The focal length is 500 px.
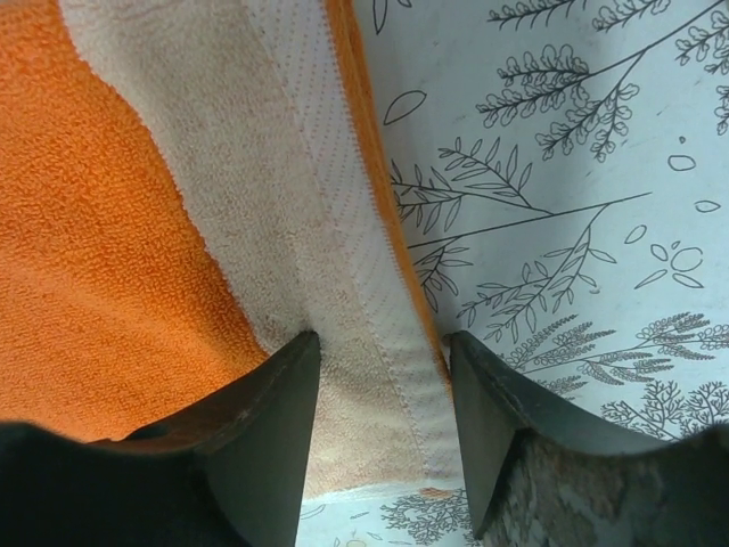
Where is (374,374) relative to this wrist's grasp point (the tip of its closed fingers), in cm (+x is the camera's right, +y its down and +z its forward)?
(-0.3, 1.1, 0.0)

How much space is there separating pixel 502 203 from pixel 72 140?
10.5 centimetres

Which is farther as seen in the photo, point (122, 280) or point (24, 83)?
point (122, 280)

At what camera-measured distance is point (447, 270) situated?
0.14 metres

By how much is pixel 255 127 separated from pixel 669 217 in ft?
0.35

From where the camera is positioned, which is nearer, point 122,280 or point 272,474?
point 272,474

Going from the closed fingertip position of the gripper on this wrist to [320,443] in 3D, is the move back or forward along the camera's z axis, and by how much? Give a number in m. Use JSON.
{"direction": "forward", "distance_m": 0.022}

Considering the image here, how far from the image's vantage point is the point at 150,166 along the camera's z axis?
0.12 m

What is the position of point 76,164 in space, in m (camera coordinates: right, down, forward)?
(-0.069, -0.026, 0.121)

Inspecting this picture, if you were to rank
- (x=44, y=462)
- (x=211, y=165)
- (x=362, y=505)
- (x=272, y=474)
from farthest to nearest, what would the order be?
1. (x=362, y=505)
2. (x=211, y=165)
3. (x=272, y=474)
4. (x=44, y=462)

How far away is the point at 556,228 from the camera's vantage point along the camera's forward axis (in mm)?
128

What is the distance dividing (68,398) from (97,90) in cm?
10.5

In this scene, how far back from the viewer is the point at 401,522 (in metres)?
0.21

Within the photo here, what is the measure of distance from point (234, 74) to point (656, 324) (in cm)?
13.4

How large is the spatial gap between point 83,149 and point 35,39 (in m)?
0.02

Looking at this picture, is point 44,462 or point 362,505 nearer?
point 44,462

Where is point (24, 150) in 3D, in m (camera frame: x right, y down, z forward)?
(-0.080, -0.029, 0.119)

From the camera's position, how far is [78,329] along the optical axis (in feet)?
0.49

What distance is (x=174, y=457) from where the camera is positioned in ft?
0.17

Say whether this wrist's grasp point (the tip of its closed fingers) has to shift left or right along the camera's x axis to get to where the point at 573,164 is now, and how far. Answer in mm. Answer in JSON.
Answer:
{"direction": "right", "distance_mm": 46}

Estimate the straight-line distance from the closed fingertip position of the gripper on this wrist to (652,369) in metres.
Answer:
0.09

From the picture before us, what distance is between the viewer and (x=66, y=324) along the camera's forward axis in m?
0.15

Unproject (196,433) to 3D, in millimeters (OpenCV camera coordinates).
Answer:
(-24, 23, 73)

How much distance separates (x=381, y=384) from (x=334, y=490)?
0.212 ft

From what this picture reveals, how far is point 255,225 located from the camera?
0.13m

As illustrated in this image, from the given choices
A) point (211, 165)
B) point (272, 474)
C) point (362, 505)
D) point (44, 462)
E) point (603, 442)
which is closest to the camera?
point (44, 462)

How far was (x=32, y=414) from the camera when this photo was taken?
170mm
